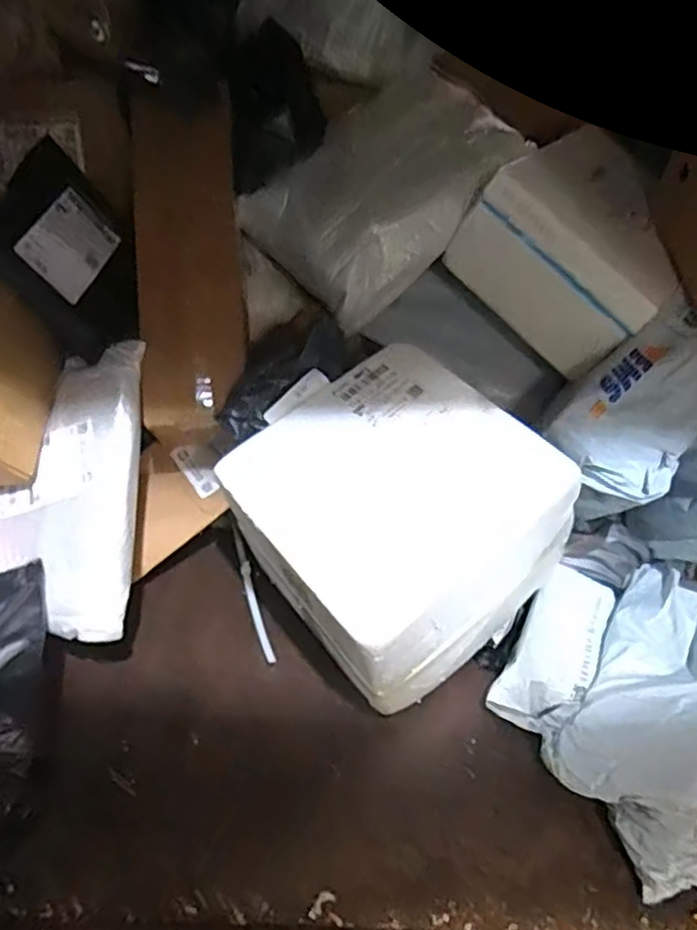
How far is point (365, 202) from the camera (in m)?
0.728
